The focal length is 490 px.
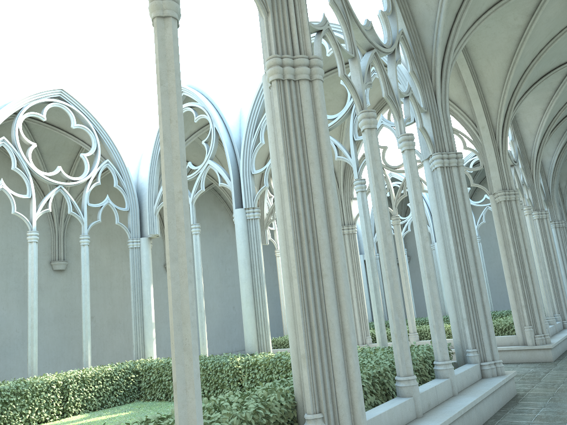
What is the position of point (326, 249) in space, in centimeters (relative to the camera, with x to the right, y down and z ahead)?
(39, 33, 440)

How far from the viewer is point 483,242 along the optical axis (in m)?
24.6

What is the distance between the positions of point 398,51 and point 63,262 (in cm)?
1249

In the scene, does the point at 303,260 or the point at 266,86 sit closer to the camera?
the point at 303,260

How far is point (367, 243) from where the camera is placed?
930cm

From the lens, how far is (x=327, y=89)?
44.7 ft

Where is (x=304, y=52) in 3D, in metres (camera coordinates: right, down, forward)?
(0.21, -1.60, 4.92)

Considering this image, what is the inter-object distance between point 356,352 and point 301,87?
2504 mm

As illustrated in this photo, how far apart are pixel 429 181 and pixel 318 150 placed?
4593 mm

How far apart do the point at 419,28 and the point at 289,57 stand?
4.86 metres

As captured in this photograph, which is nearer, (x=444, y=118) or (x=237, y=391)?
(x=237, y=391)

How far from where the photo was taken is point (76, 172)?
1606 centimetres

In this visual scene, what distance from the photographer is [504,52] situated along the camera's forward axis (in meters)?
11.6

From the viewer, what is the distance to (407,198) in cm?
2656

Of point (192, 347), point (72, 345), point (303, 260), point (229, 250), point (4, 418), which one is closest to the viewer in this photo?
point (192, 347)

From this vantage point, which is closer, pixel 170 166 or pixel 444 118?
pixel 170 166

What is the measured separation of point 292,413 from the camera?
4.40 meters

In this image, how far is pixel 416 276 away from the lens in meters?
26.5

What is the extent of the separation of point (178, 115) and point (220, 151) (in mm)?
13122

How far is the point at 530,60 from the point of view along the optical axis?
12158mm

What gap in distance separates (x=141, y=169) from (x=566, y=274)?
15522 mm

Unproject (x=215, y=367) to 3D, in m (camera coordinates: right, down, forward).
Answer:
(-1.43, 3.26, 10.32)

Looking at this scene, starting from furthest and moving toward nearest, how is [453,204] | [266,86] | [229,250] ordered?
1. [229,250]
2. [453,204]
3. [266,86]
